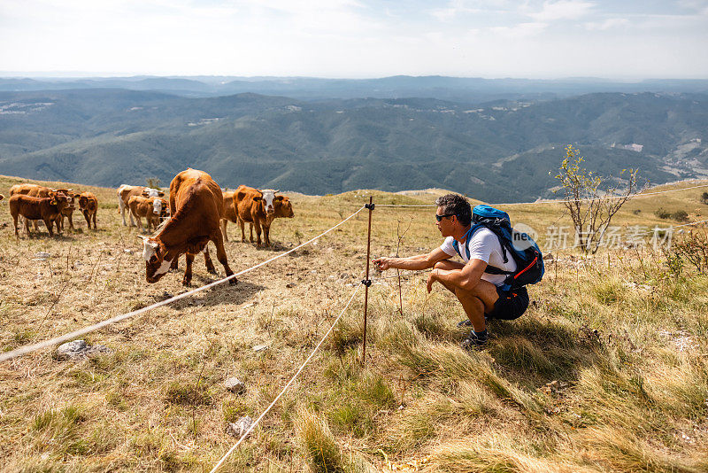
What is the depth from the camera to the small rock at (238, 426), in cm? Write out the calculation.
Opposite edges: (228, 433), (252, 419)
Real size across the line of sight ≈ 33.1 cm
Size in the image = √((252 - 228)² + (433 - 419)²) = 28 px
Focal length ≈ 350 px
Depth = focal length · real size / size in the image = 350 · 33.1 / 28 = 413.8 cm
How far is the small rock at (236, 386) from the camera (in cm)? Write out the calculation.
Opposite edges: (223, 385), (245, 385)
Real size across the line of sight ≈ 29.5 cm
Size in the image = 245 - 223 = 22 px
Depth = focal length · real size / size in the image = 350 · 29.5 / 22 = 469.3 cm
